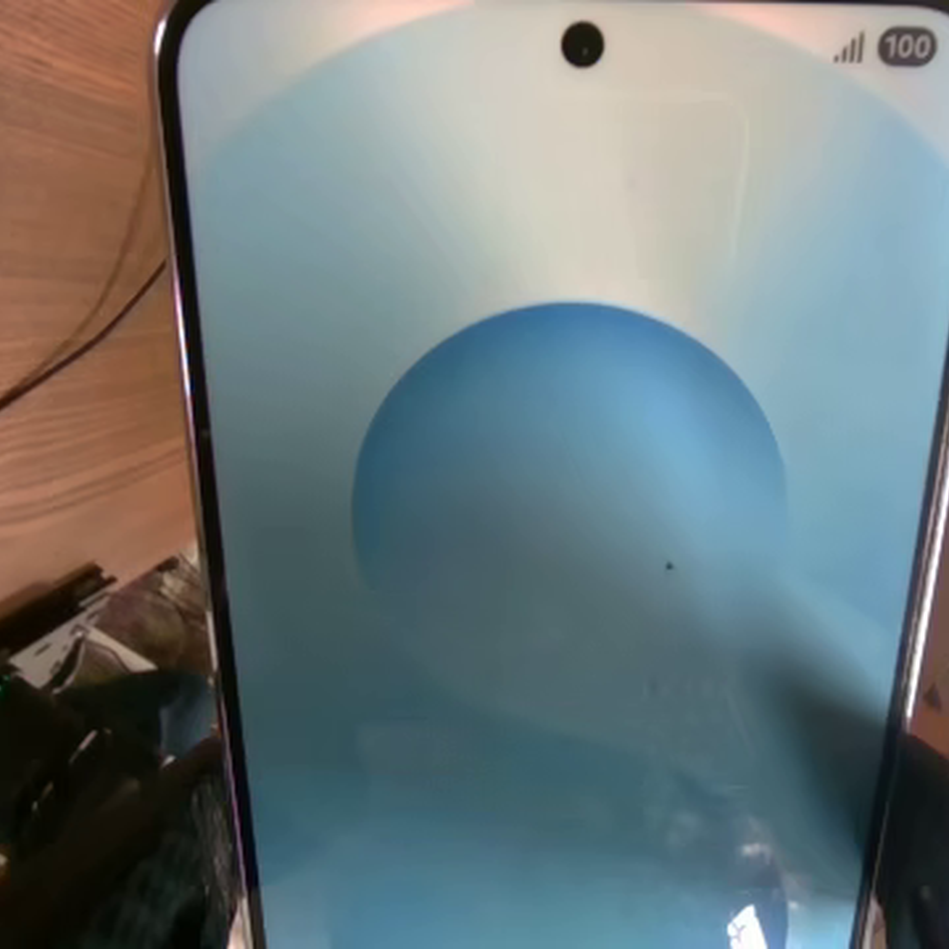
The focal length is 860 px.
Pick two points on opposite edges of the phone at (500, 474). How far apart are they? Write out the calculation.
Physical size ~ 6.5 cm
Endpoints: (196, 474), (947, 474)
Size in the image = 947 - 196 = 751 px
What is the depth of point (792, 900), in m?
0.086
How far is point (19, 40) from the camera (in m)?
0.285
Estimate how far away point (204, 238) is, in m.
0.067
